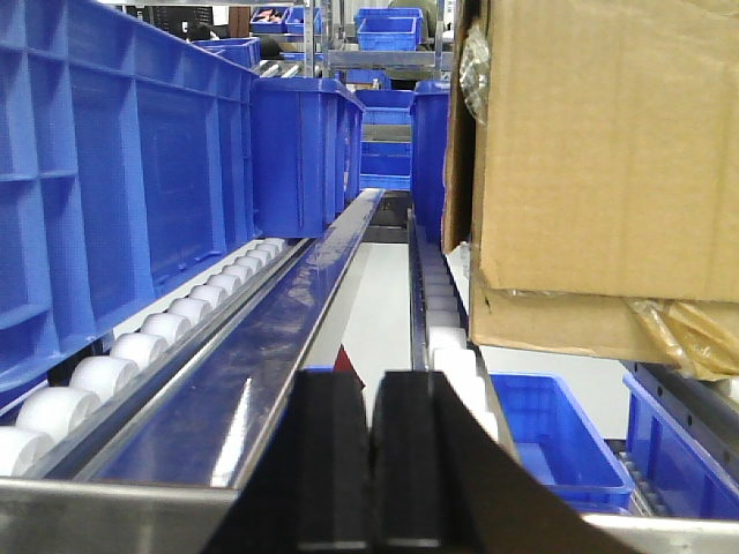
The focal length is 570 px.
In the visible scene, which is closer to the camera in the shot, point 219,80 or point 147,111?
point 147,111

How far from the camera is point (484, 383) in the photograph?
302 mm

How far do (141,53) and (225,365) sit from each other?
188 millimetres

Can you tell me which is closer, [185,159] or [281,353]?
[281,353]

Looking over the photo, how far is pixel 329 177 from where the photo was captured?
0.652 metres

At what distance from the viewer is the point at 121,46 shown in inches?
12.46

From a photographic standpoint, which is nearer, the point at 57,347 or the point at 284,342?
the point at 57,347

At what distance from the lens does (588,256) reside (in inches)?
10.90

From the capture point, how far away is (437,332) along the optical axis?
35.2 cm

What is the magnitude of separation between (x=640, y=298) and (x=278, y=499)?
0.254 meters

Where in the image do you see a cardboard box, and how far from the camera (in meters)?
(601, 174), 0.268 meters

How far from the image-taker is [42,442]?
0.223 meters

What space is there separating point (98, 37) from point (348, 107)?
47.9 cm

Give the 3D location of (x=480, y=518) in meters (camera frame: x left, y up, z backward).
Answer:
(-0.013, -0.030, -0.067)

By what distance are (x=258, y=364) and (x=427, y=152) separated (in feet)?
1.215

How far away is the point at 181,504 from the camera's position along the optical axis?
0.191 meters

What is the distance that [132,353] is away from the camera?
30.6 cm

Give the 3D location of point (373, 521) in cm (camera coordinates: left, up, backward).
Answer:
(-0.1, -3.2, -7.1)
